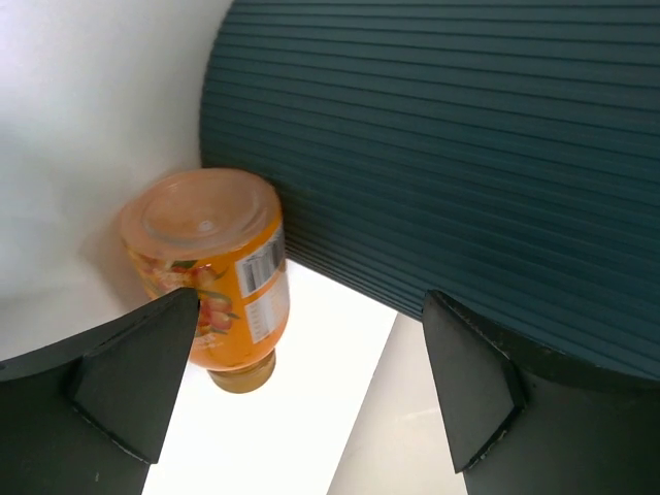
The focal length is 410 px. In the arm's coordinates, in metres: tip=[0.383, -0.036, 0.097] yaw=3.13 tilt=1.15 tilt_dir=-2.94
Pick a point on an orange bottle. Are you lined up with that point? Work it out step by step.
Orange bottle: at (202, 231)
Spot straight below the gripper: (263, 282)
Error right in the image ≈ -0.006 m
Error up in the image ≈ 0.023 m
Image right, in the arm's axes = (cos(yaw), sin(yaw)) = (cos(3.13), sin(3.13)) = (-1.000, 0.012)
Image up, in the arm's axes = (-sin(yaw), cos(yaw)) = (-0.012, -1.000)
Move = error right · image right + error up · image up = -0.006 · (-1.000, 0.012) + 0.023 · (-0.012, -1.000) = (0.006, -0.023) m
Goal = tip + move = (0.383, -0.036) + (0.006, -0.023) = (0.389, -0.059) m
Distance to move = √(0.006² + (-0.023)²) = 0.024 m
Lined up (within 0.02 m)? 0.024 ≥ 0.02, so no
